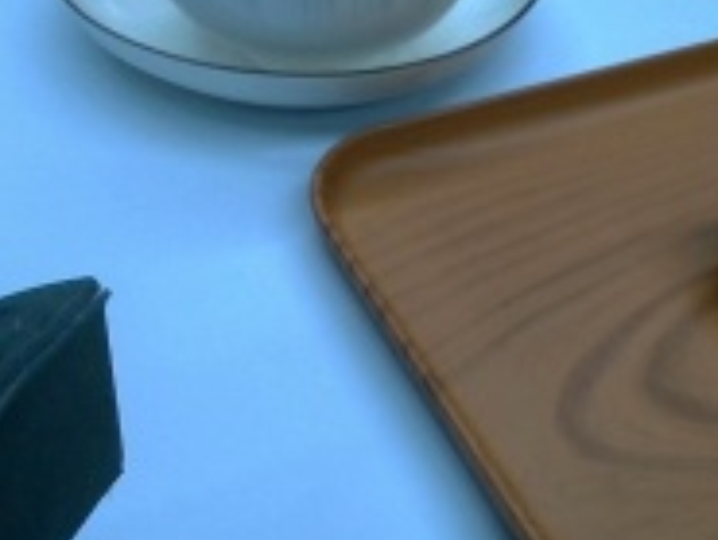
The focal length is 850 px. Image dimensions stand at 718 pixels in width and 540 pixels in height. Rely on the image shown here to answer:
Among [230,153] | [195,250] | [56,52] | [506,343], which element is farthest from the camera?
[56,52]

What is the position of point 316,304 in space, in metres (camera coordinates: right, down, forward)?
(-0.011, 0.009, 0.232)

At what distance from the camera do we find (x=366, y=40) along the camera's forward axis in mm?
257

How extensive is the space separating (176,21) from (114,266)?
0.115 m

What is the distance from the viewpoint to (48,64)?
0.311 meters

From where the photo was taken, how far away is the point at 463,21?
0.303 metres

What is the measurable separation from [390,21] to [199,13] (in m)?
0.057

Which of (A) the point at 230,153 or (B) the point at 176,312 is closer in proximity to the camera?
(B) the point at 176,312

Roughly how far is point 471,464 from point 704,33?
0.245 metres

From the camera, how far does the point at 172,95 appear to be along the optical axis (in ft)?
0.981

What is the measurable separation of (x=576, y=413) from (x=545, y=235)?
0.065 m

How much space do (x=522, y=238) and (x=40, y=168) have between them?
5.90 inches

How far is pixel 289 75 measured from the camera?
256 millimetres

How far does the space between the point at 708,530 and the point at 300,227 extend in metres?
0.139

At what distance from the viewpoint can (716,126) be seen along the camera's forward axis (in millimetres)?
291

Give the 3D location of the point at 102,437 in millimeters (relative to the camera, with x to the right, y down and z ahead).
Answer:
(-26, 17, 88)

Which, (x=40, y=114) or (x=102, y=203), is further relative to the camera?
(x=40, y=114)

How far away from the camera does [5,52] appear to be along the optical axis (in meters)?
0.316

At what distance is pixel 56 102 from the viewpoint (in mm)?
295

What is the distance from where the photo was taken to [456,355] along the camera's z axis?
217 mm

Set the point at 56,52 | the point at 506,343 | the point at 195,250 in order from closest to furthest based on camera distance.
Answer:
the point at 506,343 → the point at 195,250 → the point at 56,52

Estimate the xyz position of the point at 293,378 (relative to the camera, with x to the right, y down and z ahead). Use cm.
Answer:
(-1.6, 2.7, 21.5)

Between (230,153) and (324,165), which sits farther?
(230,153)
